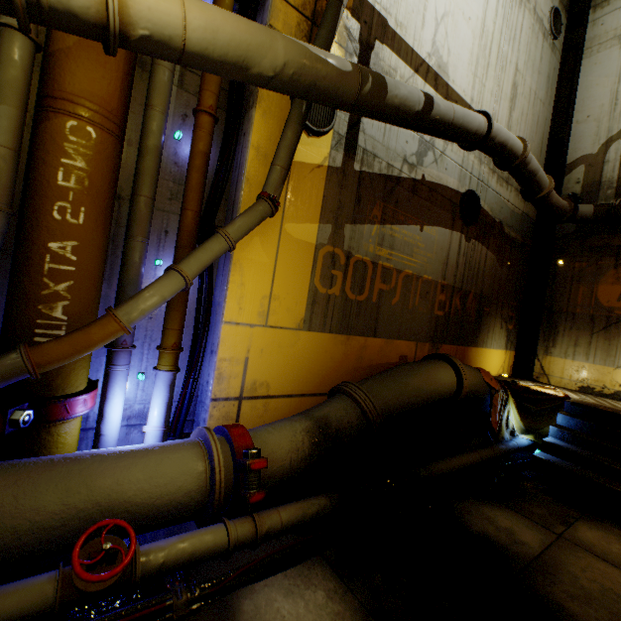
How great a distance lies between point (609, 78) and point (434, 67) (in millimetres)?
6685

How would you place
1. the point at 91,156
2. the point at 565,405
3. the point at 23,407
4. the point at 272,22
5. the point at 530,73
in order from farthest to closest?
the point at 530,73
the point at 565,405
the point at 272,22
the point at 91,156
the point at 23,407

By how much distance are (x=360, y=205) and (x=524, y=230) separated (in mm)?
6706

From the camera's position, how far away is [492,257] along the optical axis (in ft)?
27.6

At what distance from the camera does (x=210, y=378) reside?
4.33m

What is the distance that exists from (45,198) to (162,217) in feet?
4.31

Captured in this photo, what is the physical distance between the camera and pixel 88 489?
2.54m

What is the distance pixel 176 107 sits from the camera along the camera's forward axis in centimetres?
410

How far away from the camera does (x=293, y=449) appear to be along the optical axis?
3648mm

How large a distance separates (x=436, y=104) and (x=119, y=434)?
20.6 ft

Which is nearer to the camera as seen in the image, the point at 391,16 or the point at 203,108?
the point at 203,108

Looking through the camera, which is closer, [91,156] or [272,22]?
[91,156]

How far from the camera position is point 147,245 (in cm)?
375

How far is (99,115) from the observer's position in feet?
10.2

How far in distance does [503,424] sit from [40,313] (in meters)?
8.00

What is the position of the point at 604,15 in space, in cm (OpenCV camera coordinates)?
(854, -855, 909)

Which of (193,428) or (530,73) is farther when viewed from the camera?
(530,73)

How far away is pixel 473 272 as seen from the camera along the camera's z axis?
7.92m

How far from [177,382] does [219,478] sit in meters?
1.85

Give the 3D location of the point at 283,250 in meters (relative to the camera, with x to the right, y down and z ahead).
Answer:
(-0.40, -0.89, 4.71)

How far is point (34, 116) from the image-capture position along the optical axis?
10.00 ft

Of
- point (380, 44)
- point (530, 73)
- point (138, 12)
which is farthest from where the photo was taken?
point (530, 73)

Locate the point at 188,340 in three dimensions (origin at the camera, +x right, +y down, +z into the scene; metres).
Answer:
(-1.71, 0.43, 4.49)
